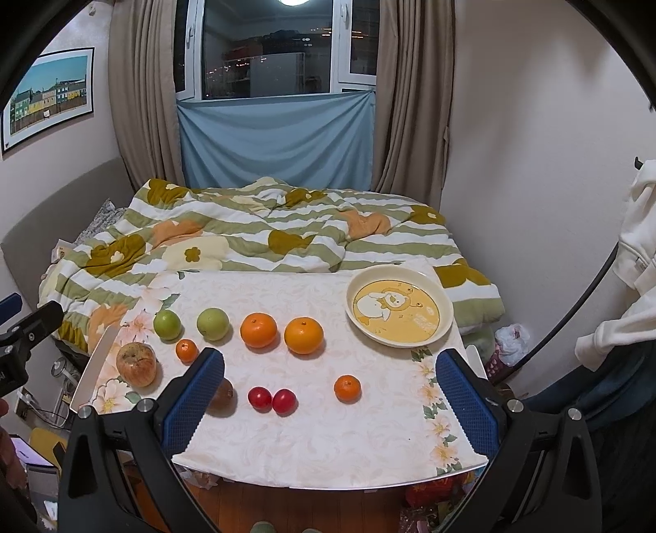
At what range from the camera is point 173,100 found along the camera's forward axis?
39.11 inches

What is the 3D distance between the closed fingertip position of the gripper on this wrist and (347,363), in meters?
0.256

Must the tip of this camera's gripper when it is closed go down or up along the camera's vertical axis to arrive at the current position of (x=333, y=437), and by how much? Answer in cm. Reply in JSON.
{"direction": "down", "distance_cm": 16.4}

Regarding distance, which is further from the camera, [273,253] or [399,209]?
[399,209]

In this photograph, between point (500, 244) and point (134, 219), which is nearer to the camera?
point (500, 244)

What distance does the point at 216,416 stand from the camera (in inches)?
11.24

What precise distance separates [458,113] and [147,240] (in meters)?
1.676

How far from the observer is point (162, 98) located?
94.5 centimetres

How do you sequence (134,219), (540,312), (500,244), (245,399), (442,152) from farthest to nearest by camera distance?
(442,152)
(134,219)
(500,244)
(540,312)
(245,399)

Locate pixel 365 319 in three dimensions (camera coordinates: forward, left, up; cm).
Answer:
(42.8, -6.5, -6.7)

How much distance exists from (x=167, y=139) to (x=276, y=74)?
2.594 feet

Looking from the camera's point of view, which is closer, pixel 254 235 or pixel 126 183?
pixel 254 235

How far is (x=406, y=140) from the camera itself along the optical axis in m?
1.255

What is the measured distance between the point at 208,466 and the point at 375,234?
0.977 m

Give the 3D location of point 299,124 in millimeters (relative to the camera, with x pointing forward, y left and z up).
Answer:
(1355, 181, 970)

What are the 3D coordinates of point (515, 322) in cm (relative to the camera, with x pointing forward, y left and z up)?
(74.8, -70.1, -16.0)

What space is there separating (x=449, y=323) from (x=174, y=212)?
115.1 centimetres

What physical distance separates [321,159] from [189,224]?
95.8 cm

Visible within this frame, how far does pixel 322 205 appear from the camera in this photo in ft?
3.889

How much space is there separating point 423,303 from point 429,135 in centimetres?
125.4

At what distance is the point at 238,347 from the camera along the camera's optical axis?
14.96 inches

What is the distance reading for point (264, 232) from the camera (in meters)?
0.933

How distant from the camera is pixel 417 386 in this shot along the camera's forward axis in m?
0.334

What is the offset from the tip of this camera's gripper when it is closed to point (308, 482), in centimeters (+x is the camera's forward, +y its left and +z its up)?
(9.7, 2.4, -20.2)

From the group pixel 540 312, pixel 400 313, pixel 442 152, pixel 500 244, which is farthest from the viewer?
pixel 442 152

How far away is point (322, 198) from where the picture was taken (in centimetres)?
122.5

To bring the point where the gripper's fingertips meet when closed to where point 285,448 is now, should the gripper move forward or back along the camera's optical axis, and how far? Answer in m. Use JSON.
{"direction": "forward", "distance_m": 0.132}
